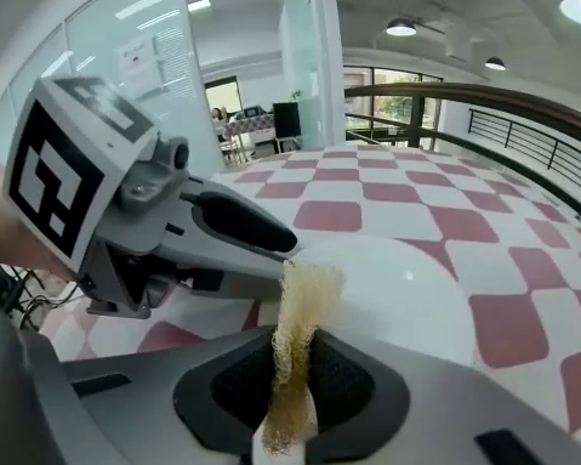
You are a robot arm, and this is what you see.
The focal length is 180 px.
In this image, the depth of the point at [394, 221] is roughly 0.201 m.
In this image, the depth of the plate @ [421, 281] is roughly 0.129 m.
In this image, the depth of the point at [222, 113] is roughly 2.887 m.
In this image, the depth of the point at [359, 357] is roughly 0.064 m.
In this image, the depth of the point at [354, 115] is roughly 1.263 m.
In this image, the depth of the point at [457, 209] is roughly 0.199 m.
